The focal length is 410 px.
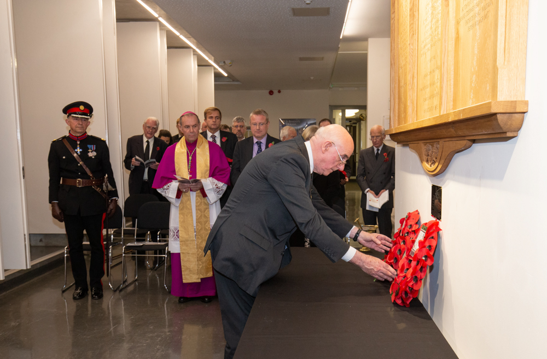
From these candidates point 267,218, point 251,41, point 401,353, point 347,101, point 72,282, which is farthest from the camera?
point 347,101

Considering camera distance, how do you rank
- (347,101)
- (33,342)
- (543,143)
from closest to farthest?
(543,143) → (33,342) → (347,101)

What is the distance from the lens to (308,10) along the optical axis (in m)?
5.61

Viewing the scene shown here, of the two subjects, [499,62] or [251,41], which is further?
[251,41]

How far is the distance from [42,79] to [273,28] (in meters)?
3.36

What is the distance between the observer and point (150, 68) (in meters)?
6.96

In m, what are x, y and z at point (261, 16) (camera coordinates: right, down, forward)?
(-0.17, -2.30, 5.82)

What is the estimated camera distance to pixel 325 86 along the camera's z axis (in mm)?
14062

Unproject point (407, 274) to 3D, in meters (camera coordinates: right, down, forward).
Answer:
(0.52, 0.36, 1.60)

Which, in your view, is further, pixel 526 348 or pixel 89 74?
pixel 89 74

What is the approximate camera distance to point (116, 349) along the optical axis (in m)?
2.95

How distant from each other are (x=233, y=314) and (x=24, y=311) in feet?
8.40

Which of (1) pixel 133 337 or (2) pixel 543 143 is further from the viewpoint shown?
(1) pixel 133 337

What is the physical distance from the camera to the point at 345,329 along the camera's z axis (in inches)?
58.1

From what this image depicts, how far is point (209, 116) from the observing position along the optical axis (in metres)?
4.97

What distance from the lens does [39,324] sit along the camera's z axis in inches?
134

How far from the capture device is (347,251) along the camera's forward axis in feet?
6.10

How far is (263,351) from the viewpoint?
4.42 ft

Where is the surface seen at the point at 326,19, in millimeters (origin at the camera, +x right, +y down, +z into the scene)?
(773, -2347, 6066)

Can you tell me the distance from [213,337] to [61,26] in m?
4.12

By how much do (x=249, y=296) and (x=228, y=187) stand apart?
2585 mm

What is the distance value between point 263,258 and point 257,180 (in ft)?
1.27

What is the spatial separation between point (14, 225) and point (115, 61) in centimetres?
247
